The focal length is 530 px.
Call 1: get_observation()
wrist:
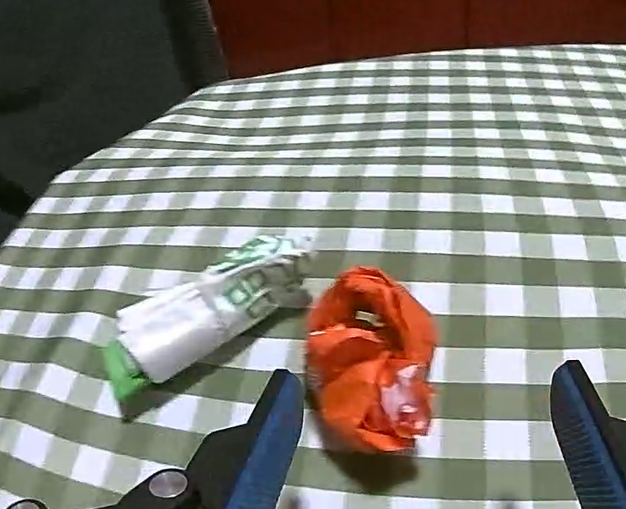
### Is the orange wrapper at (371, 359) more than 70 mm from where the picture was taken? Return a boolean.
true

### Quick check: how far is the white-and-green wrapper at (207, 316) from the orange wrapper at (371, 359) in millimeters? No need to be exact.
61

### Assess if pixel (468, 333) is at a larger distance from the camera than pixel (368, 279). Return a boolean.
true

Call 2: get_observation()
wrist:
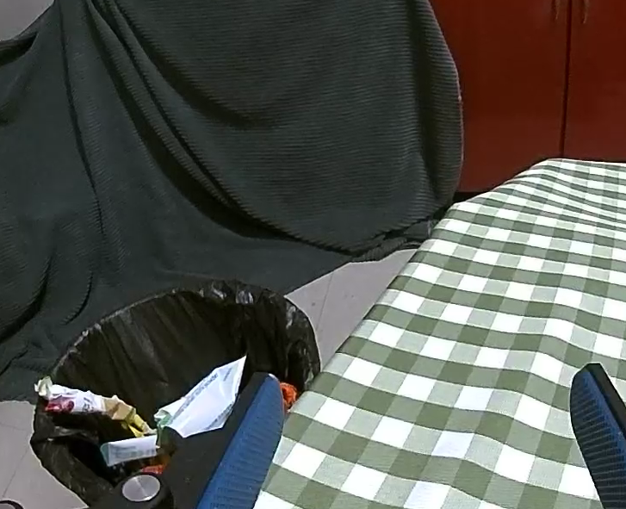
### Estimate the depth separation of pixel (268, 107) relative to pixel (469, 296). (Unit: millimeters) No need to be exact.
1019

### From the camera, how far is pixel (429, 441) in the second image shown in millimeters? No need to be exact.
213

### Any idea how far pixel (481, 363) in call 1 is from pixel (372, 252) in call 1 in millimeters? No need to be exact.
66

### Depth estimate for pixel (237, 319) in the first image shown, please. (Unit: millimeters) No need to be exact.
186

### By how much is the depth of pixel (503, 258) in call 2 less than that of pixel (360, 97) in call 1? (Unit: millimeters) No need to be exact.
50

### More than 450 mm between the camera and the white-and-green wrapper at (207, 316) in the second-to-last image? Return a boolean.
false

